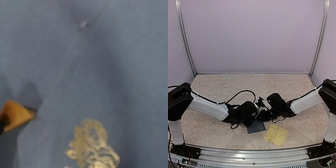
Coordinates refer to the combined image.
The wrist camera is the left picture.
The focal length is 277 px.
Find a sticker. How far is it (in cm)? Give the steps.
Pixel: (15, 114)
Opposite edges: (8, 100), (21, 125)
Span in the image = √((21 - 8)² + (125 - 100)²) = 28 px
Real span ≈ 1.1 cm
Depth = focal length · real span / span in the image = 277 · 1.1 / 28 = 10.9 cm
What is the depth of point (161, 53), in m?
0.08
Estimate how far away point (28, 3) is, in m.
0.12
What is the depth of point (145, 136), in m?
0.08
